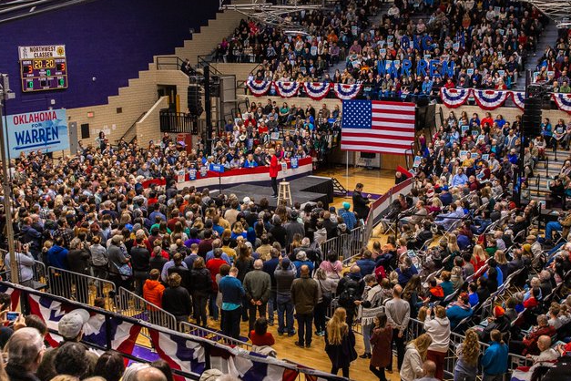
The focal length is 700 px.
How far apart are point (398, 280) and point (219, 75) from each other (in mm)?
20079

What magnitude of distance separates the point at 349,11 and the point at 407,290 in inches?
909

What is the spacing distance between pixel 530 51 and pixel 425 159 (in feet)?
23.5

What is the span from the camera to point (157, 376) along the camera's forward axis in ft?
11.0

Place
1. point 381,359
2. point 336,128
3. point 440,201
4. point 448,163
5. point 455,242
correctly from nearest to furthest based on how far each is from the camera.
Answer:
point 381,359 < point 455,242 < point 440,201 < point 448,163 < point 336,128

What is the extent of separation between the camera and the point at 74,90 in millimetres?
27146

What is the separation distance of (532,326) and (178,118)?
73.4 ft

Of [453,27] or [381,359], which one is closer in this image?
[381,359]

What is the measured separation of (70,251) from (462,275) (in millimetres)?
6245

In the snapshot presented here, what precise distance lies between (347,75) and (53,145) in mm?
11023

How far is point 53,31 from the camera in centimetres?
2618

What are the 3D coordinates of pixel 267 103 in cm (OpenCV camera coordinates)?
(-73, -346, 2800)

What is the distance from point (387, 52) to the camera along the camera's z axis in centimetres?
2694

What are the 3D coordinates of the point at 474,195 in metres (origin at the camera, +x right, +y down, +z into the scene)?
(4.76, 0.13, 17.73)

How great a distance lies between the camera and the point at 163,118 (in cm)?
3010

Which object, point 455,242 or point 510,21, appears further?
point 510,21

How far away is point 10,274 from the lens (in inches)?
446

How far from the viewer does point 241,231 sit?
1335 centimetres

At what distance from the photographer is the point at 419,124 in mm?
24230

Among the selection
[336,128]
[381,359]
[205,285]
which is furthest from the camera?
[336,128]

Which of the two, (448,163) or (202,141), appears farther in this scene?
(202,141)

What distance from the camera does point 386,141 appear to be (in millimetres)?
24808

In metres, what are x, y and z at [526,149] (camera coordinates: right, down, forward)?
(7.02, -1.20, 20.57)
